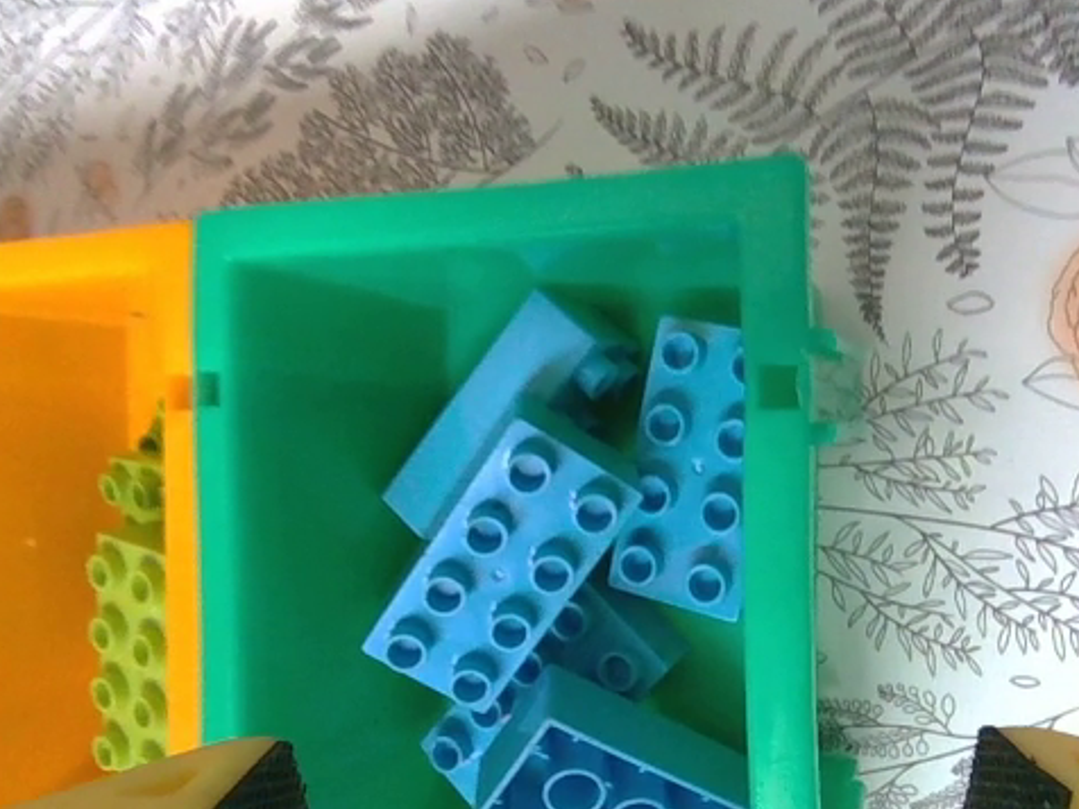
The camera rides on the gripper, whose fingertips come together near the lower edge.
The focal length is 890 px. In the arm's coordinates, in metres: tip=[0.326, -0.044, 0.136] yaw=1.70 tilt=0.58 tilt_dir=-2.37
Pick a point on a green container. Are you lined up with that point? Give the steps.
Green container: at (787, 574)
Going straight down, the gripper lands at: (743, 669)
Gap right in the picture ~ 0.007 m
Gap up in the picture ~ 0.015 m
Picture right, in the arm's axes = (cos(yaw), sin(yaw)) = (cos(1.70), sin(1.70)) = (-0.129, 0.992)
Picture up, in the arm's axes = (-sin(yaw), cos(yaw)) = (-0.992, -0.129)
Move = gap right * picture right + gap up * picture up = 0.007 * (-0.129, 0.992) + 0.015 * (-0.992, -0.129) = (-0.016, 0.005) m
Goal = tip + move = (0.326, -0.044) + (-0.016, 0.005) = (0.310, -0.039) m
Distance to move = sqrt((-0.016)**2 + 0.005**2) = 0.017 m
Lined up (within 0.02 m)? 0.017 < 0.02, so yes
